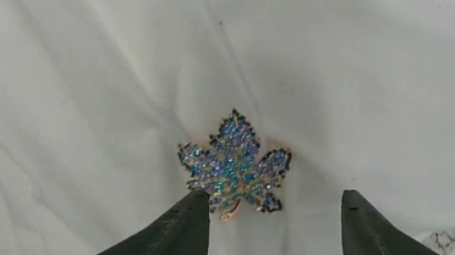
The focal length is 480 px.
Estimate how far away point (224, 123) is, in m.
0.17
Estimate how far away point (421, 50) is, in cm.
17.8
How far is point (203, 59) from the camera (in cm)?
16.6
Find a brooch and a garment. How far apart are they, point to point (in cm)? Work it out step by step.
Brooch: pixel (225, 170), depth ~ 17.5 cm
Garment: pixel (445, 21), depth ~ 17.6 cm
Offset in the image plane ~ 9.7 cm
Depth offset = 17.6 - 17.5 = 0.1 cm
Total distance = sqrt(offset in the image plane**2 + depth offset**2) = sqrt(9.7**2 + 0.1**2) = 9.7 cm
